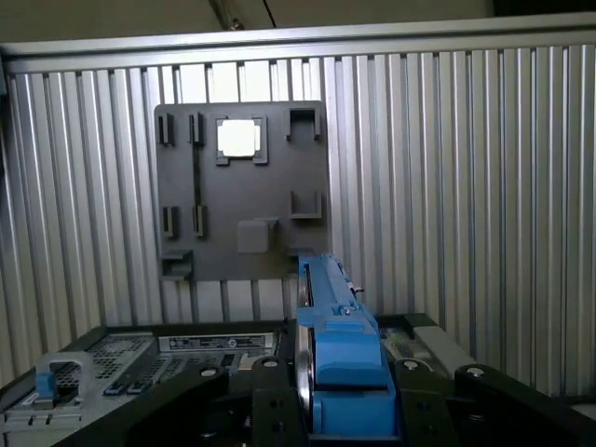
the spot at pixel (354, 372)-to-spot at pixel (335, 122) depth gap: 34.3 centimetres
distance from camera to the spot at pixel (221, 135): 43.1 centimetres
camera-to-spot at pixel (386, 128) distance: 45.1 centimetres
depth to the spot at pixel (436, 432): 8.2 centimetres
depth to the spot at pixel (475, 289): 46.7 centimetres
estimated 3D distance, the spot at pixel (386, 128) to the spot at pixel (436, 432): 41.3 centimetres
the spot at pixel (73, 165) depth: 45.5 centimetres
